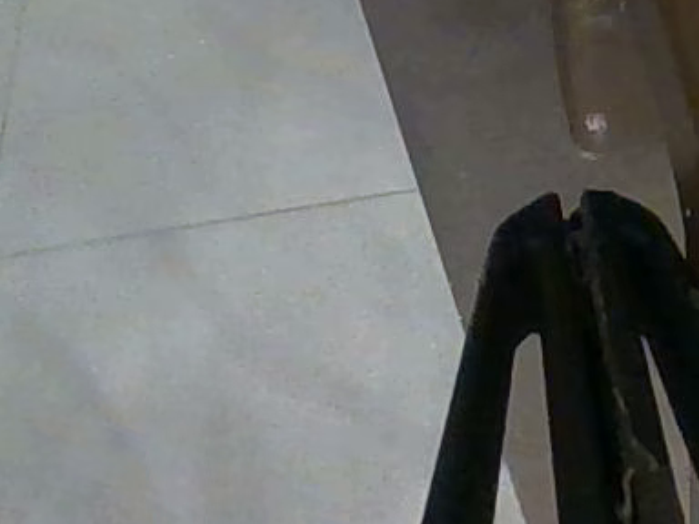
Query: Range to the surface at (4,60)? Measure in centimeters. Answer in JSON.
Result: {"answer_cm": 161.9}
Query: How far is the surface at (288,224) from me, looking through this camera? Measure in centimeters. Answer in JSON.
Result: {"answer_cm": 137.5}
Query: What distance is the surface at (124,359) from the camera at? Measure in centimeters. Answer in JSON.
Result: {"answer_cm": 135.1}
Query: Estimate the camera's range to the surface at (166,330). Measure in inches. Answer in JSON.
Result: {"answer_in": 53.2}
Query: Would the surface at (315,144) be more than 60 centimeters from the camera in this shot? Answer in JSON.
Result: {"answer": true}
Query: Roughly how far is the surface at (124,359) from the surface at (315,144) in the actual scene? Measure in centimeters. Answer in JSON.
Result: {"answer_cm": 33.1}
